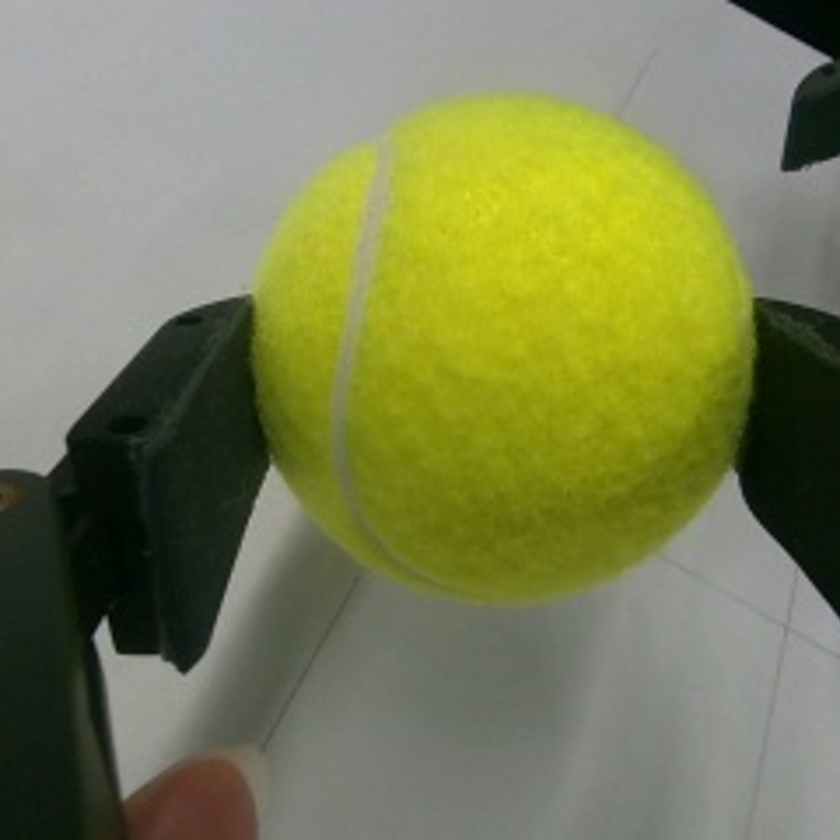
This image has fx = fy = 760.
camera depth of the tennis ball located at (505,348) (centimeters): 8.4
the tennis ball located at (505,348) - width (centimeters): 6.3
